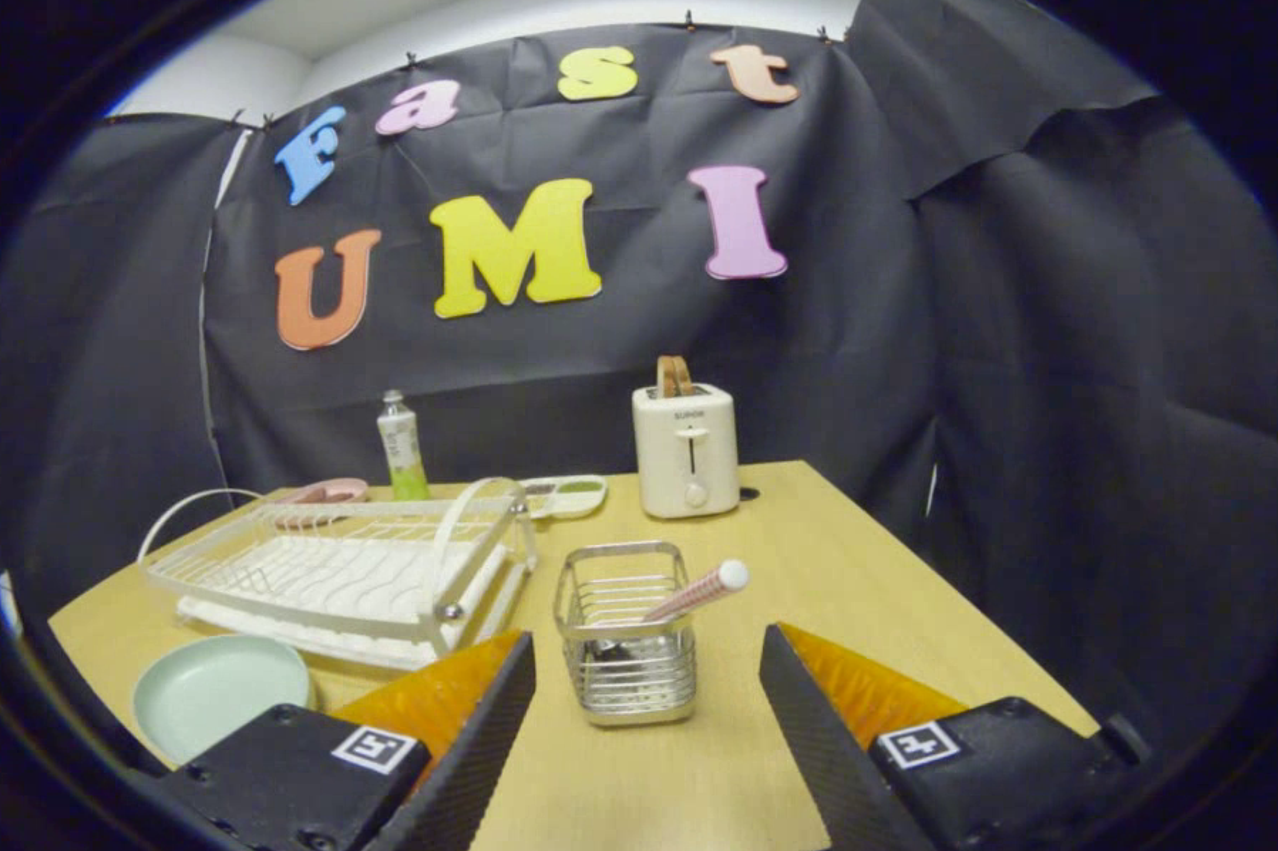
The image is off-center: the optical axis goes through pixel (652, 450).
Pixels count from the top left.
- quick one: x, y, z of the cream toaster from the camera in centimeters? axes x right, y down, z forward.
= (2.9, -3.5, 48.5)
